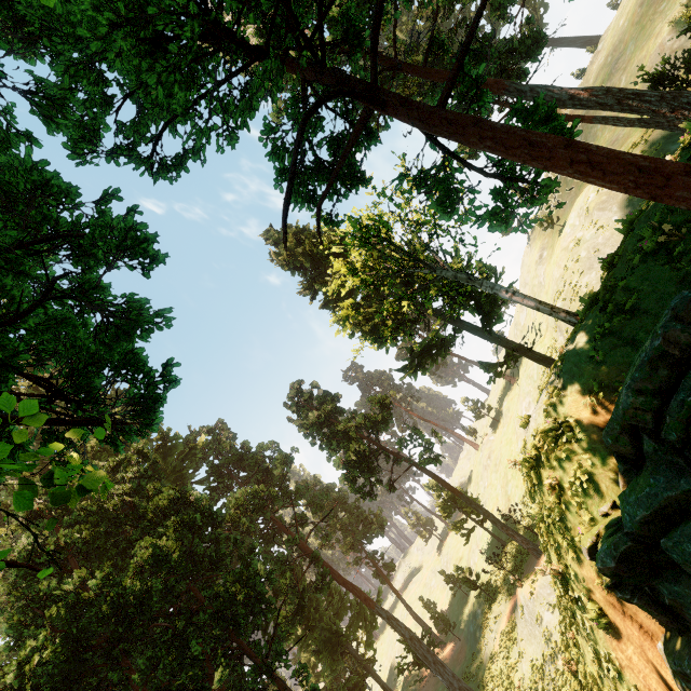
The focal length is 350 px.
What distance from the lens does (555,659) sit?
16391mm

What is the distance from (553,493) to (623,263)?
23.6ft

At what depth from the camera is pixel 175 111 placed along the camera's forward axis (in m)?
9.46

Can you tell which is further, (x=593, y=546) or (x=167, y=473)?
(x=167, y=473)

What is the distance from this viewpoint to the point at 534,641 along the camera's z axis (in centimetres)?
1895

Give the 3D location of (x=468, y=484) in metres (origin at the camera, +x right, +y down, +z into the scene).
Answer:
(22.07, 24.98, 62.22)

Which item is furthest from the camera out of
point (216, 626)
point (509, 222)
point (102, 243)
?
point (216, 626)

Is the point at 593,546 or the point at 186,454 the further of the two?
the point at 186,454

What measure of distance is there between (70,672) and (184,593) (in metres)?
6.39

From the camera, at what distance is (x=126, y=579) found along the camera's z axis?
17391 millimetres

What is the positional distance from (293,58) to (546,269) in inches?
1776

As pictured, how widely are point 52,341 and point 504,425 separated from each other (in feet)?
156

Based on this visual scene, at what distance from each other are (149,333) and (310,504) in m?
36.3

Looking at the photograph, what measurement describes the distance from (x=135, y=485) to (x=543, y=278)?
50.4 metres

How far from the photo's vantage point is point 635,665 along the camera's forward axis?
9469 mm

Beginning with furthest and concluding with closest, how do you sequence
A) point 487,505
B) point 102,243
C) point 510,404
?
point 510,404 > point 487,505 > point 102,243

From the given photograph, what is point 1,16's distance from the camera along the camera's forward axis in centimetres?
1223

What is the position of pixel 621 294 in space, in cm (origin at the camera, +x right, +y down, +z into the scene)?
(775, -144, 971)

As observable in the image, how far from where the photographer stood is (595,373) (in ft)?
32.4

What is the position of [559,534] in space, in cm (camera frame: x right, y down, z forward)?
(673, 595, 1085)

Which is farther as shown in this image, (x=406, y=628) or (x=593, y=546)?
(x=406, y=628)

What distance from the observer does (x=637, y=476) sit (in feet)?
23.3

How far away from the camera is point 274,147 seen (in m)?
10.8
